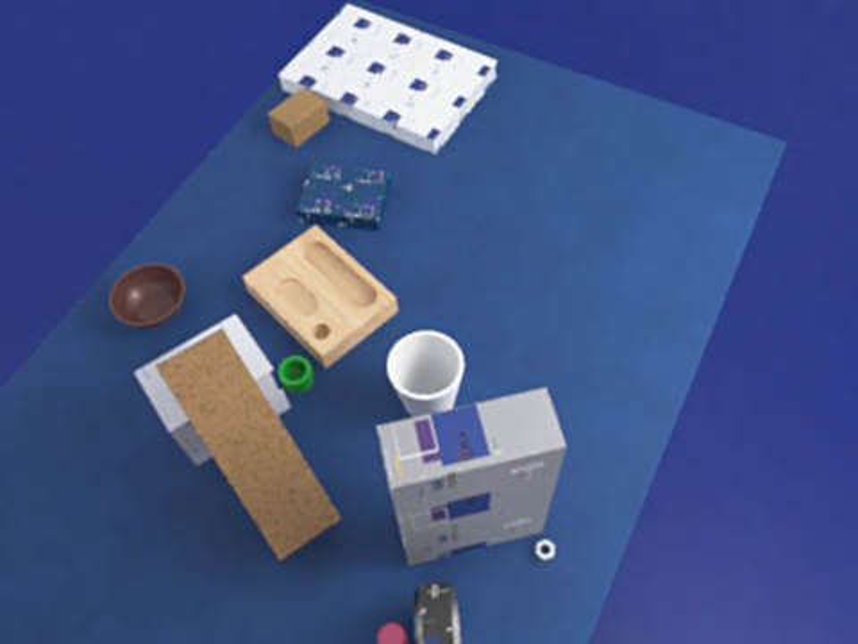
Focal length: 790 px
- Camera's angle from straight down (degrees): 31
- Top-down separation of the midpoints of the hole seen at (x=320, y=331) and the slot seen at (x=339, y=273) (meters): 0.08
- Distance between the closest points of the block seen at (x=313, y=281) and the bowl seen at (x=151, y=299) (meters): 0.06
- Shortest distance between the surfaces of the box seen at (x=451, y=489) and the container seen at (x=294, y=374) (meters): 0.17
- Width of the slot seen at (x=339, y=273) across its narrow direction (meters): 0.03
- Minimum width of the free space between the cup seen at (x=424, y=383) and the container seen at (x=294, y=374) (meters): 0.10
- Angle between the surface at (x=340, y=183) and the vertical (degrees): 90
